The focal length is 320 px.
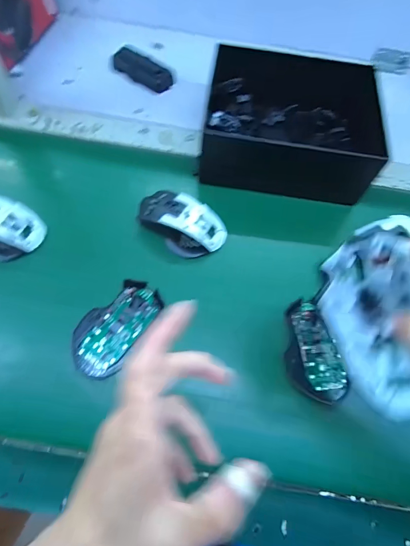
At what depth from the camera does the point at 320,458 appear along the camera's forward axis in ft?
1.399

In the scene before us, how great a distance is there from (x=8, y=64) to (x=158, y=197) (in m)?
0.345

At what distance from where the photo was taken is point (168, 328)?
0.574 ft

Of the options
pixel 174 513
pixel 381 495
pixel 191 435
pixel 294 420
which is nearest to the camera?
pixel 174 513

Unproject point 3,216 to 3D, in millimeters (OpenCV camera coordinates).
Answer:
(-240, -66, 384)

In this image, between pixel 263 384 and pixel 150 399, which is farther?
pixel 263 384

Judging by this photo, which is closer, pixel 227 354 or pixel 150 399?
pixel 150 399

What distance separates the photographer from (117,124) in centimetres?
50.2

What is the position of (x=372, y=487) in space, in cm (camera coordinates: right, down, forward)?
(20.4, 26.3, 38.1)

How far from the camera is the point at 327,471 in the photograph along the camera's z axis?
0.416 meters

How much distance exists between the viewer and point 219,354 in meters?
0.499

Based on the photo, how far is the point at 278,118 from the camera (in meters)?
0.511

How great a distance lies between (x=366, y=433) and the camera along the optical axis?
407mm

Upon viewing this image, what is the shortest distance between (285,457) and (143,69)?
2.090ft

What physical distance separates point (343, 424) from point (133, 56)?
2.107ft

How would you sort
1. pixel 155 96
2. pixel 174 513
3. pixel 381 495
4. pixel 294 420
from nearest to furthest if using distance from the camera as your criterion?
1. pixel 174 513
2. pixel 381 495
3. pixel 294 420
4. pixel 155 96

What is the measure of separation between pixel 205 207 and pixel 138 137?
6.83 inches

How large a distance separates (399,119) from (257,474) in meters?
0.664

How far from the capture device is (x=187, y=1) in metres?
0.733

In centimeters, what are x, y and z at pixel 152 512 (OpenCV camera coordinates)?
(-2.5, 11.5, 14.9)

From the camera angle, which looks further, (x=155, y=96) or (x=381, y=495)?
(x=155, y=96)

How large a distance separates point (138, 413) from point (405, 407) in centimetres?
17.3

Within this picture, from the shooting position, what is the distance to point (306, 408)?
17.98 inches
